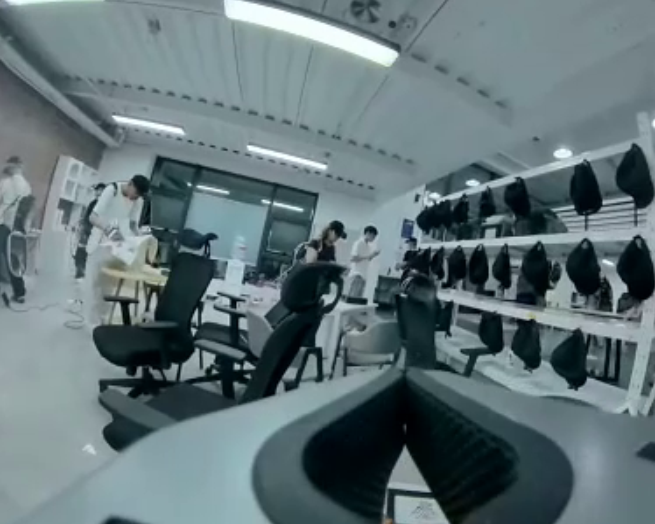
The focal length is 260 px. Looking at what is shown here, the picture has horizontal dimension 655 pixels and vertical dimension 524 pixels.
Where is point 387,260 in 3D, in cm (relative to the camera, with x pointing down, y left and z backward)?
(-2.7, -115.6, -501.6)

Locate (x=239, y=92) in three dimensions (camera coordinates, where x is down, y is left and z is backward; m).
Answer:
(-2.000, 1.157, -2.878)

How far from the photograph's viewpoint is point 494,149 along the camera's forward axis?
2660 mm

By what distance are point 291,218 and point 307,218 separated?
28.0cm

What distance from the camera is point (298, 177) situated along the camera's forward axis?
4.74 m

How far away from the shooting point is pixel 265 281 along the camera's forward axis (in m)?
4.90

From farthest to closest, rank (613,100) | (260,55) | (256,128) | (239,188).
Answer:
1. (239,188)
2. (256,128)
3. (260,55)
4. (613,100)

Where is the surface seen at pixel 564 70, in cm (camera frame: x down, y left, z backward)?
(-151.2, -176.5, -120.5)

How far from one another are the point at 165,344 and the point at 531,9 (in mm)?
2988

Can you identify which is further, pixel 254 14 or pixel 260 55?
pixel 260 55

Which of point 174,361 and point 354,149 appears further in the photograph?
point 354,149

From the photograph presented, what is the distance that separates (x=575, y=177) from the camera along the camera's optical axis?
0.86 meters

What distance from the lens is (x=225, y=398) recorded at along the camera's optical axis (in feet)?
3.75

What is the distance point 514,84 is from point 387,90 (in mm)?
1214

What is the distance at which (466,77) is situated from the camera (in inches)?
69.02

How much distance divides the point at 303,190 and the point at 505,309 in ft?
13.58

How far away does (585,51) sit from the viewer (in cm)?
94.6

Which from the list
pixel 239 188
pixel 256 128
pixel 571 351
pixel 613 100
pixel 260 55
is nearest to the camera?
pixel 571 351

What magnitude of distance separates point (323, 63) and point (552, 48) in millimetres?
1968

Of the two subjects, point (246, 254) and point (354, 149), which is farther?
point (246, 254)

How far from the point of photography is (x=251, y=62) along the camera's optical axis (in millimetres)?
2286

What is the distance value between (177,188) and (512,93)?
5405mm

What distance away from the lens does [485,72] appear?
1.61 metres
